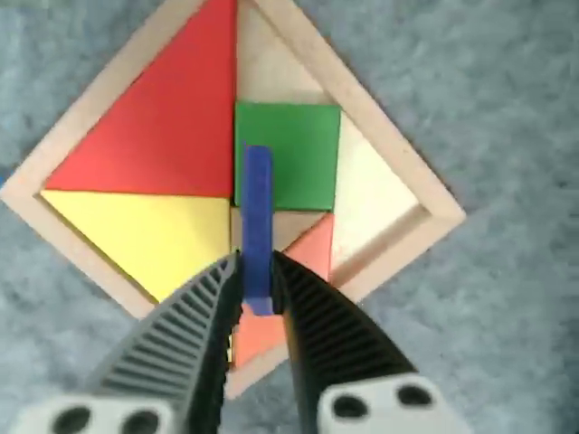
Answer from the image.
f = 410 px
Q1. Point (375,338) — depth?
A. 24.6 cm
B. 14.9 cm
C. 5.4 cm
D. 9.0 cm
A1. D

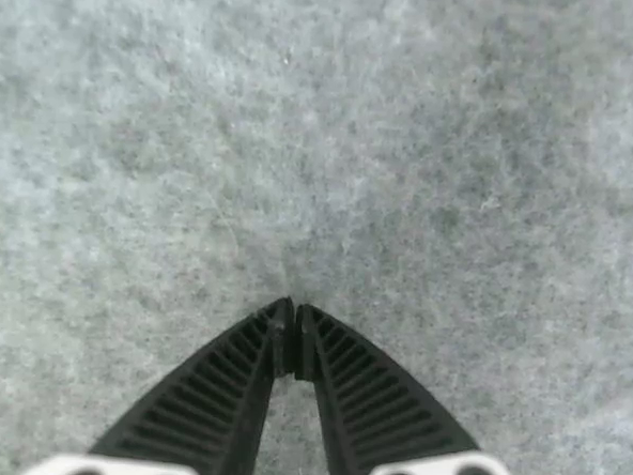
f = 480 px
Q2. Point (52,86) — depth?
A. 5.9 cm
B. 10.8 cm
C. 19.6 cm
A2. B

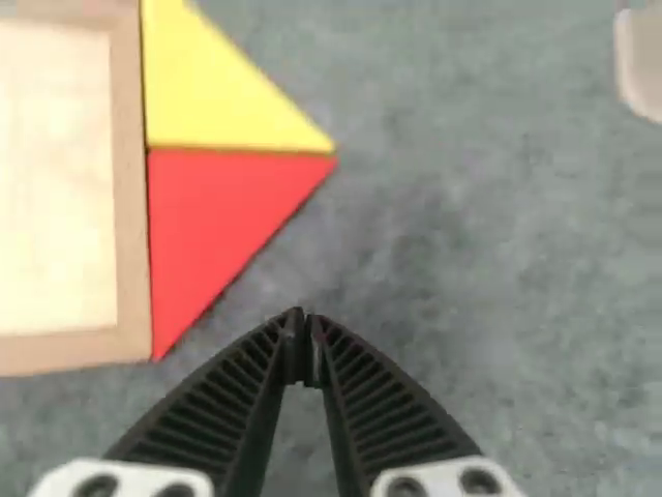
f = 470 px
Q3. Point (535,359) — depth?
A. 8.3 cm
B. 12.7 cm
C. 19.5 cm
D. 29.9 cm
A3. C

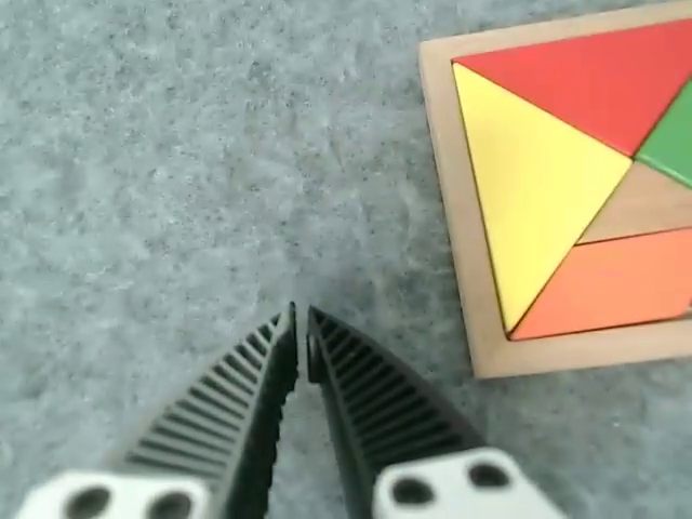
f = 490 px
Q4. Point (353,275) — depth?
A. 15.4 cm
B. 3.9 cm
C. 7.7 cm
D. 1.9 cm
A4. A

